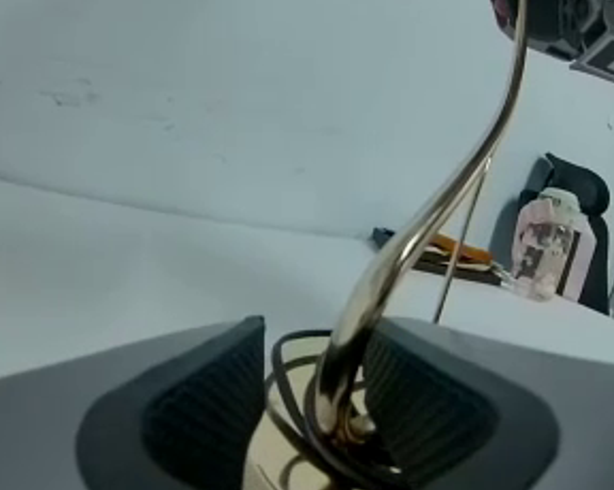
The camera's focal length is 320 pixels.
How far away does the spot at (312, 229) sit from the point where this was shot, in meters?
Around 0.550 meters.
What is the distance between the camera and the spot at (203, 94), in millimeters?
It's 392 millimeters away.
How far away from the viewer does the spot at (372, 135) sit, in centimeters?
That's 53.0 centimeters.
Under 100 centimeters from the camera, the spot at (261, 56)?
yes
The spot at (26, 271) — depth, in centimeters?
Maybe 21.1 centimeters.
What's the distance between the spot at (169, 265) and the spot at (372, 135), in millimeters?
The distance is about 394 millimeters.
